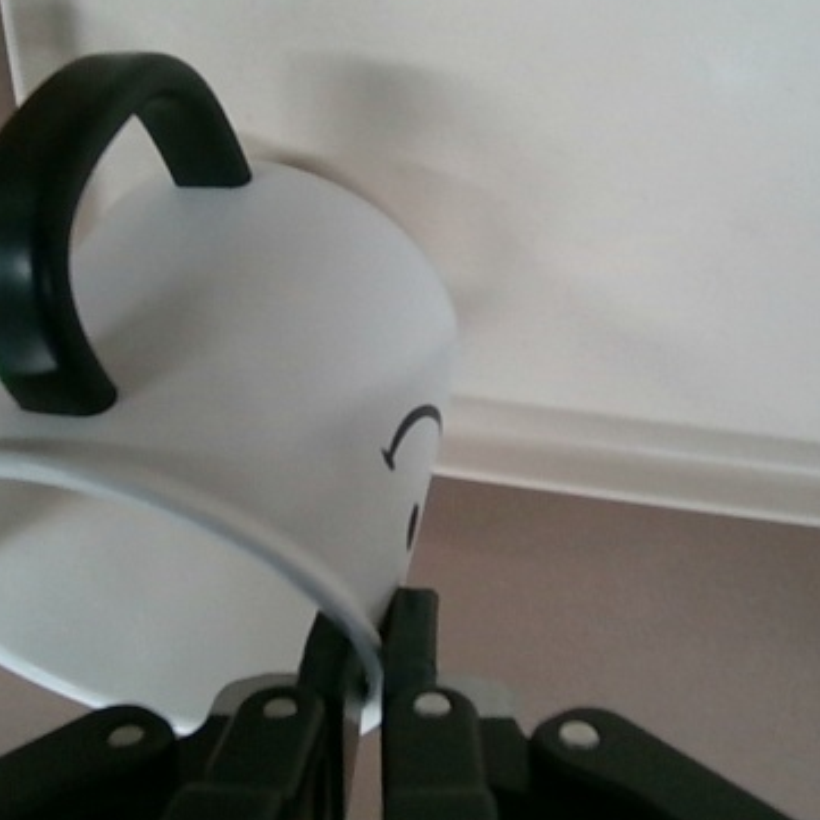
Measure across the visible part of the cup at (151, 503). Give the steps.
True span ≈ 11.4 cm
Edges: (85, 700), (266, 164)
Apparent span = √((266 - 85)² + (700 - 164)²) = 566 px
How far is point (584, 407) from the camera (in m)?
0.231
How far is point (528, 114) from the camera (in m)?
0.191
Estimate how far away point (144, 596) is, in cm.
18.9
